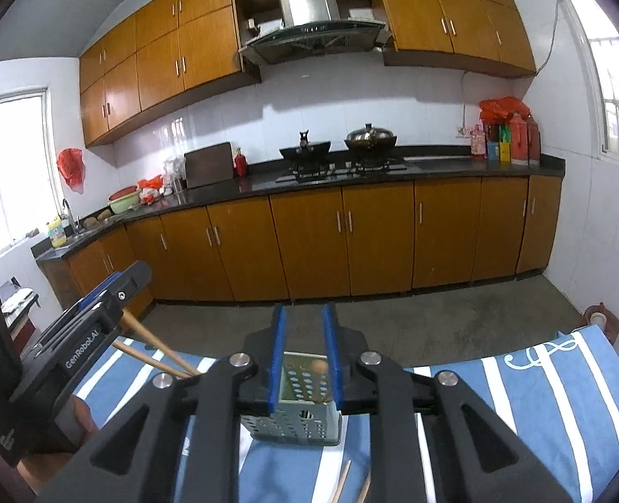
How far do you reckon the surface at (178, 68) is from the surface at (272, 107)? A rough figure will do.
The vector from the surface at (178, 68) to the surface at (272, 107) has a length of 74 cm.
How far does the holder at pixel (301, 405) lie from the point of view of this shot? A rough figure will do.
The holder at pixel (301, 405) appears at a camera distance of 21 cm.
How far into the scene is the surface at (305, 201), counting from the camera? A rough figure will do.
The distance from the camera to the surface at (305, 201) is 129 cm.
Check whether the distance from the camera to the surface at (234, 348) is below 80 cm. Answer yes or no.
No.
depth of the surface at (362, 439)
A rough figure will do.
Measured from the camera, the surface at (362, 439) is 27 cm away.
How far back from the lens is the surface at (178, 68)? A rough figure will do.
From where the picture was taken, the surface at (178, 68) is about 116 cm away.
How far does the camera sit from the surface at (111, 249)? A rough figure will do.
The surface at (111, 249) lies at roughly 134 cm from the camera.
